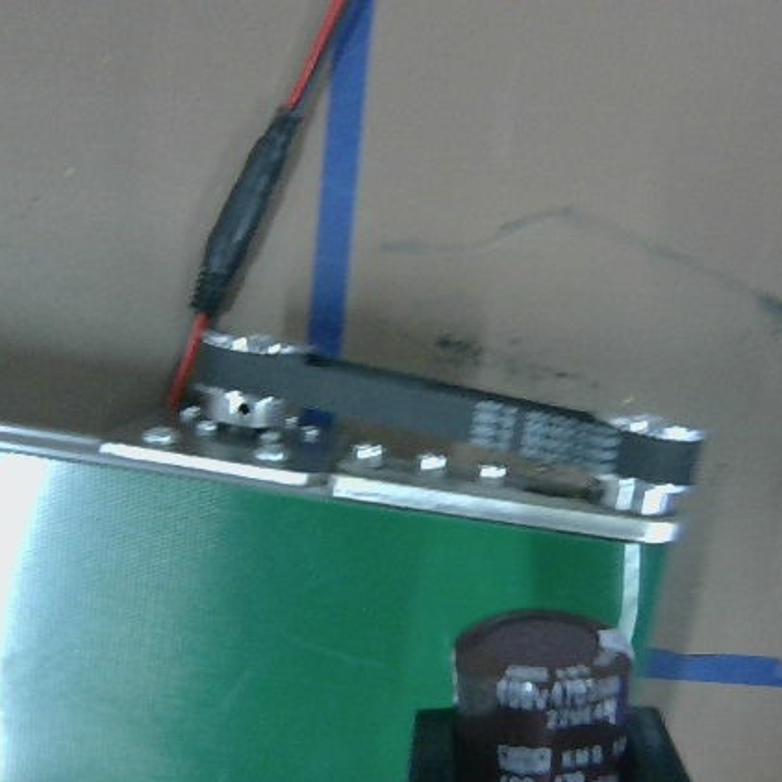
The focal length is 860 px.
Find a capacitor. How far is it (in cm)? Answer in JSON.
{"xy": [543, 677], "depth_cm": 13.2}
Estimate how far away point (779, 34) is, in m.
0.238
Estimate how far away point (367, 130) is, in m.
0.235
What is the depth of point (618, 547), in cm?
19.2
